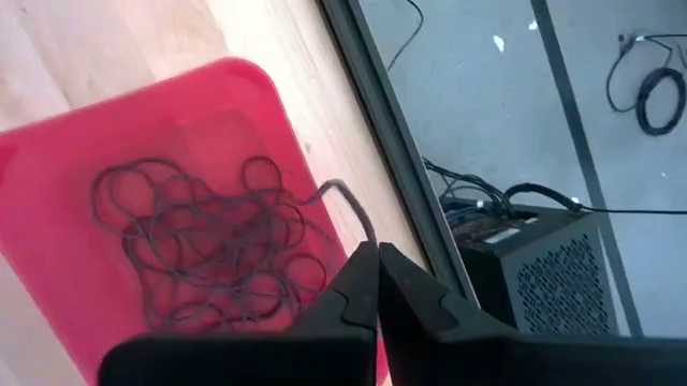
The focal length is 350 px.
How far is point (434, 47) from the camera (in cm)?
119.2
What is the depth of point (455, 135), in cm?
124.0
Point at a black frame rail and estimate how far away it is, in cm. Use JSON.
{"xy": [388, 139], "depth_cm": 23.8}
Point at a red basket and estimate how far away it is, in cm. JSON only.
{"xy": [64, 139], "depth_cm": 15.7}
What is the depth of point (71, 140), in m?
0.16
